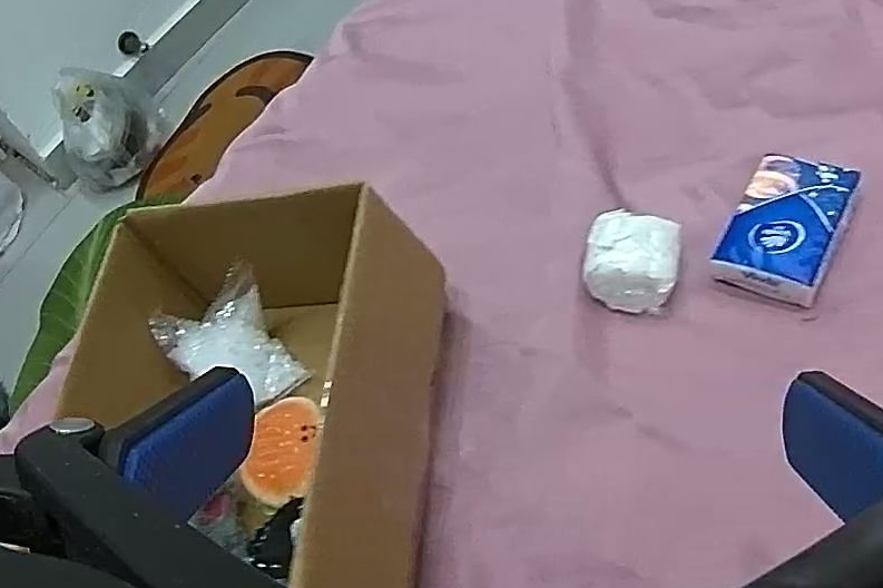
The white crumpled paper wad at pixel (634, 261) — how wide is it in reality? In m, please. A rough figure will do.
roughly 0.04 m
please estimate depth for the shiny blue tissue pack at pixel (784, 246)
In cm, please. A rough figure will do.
roughly 36 cm
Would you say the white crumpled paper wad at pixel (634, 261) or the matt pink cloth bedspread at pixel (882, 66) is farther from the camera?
the matt pink cloth bedspread
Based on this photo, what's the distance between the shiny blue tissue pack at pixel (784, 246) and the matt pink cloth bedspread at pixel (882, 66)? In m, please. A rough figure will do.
roughly 0.14 m
